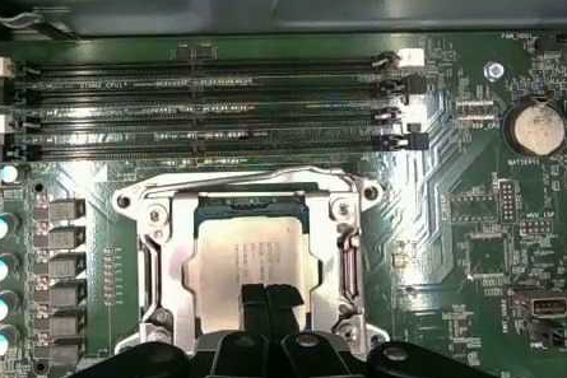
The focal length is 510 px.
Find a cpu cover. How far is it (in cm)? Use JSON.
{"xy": [167, 270], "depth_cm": 18.4}
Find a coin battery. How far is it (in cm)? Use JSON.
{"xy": [531, 125], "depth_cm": 19.4}
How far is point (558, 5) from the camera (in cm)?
17.8
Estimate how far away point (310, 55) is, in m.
0.20
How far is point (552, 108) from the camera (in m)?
0.20
